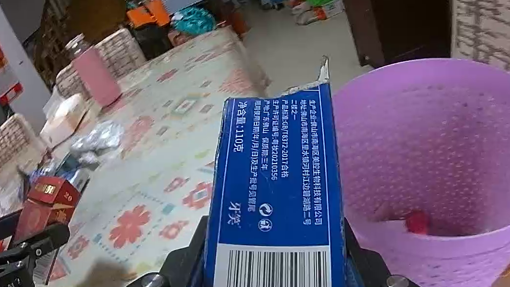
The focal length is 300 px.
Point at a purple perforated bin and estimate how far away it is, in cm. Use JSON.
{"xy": [463, 169], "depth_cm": 30.9}
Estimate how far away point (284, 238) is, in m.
0.092
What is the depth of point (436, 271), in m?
0.153
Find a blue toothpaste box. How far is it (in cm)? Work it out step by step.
Location: (277, 209)
Edge pixels: (208, 227), (343, 216)
Apparent span = √((343 − 208)² + (227 − 216)²) = 135 px
True span ≈ 4.5 cm
Depth = focal length × true span ÷ apparent span = 300 × 4.5 ÷ 135 = 10.0 cm
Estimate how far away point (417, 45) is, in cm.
150.1
